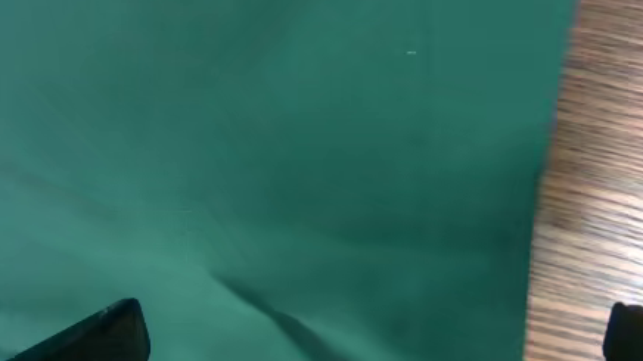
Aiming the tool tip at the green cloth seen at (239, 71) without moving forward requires 3.6 cm left and 4.1 cm up.
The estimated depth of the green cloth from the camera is 11.5 cm.
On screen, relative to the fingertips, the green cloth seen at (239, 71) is higher.
